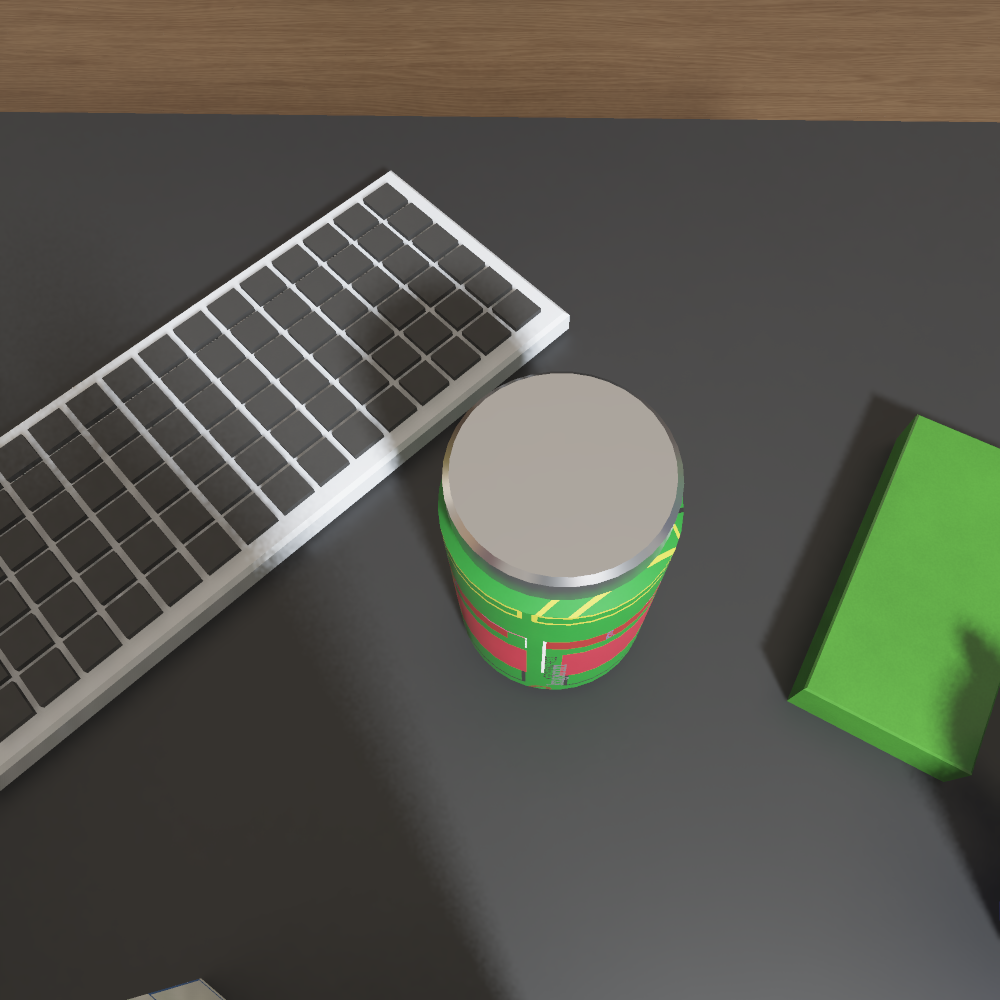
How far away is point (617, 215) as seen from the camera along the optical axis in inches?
16.66

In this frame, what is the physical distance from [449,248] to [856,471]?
214 millimetres

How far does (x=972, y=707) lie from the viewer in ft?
0.96

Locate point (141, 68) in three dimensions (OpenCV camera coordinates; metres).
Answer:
(-0.773, -0.931, 1.770)

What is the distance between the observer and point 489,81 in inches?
67.71

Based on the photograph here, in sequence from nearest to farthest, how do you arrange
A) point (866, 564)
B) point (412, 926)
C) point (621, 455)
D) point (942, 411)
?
point (621, 455) < point (412, 926) < point (866, 564) < point (942, 411)

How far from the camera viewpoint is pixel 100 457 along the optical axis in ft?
1.16

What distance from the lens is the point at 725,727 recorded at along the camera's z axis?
31.3 cm

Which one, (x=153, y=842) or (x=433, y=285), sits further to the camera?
(x=433, y=285)

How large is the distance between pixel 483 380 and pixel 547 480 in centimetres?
15.0

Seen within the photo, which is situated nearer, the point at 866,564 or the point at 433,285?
the point at 866,564

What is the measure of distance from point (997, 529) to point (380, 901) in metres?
0.27

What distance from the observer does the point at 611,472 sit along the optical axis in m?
0.23

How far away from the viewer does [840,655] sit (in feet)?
0.99

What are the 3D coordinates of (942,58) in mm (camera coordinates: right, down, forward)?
(921, -919, 1708)

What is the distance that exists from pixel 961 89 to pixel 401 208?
1740 mm

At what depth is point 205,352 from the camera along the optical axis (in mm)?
374

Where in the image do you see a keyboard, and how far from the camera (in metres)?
(237, 444), 0.353 metres
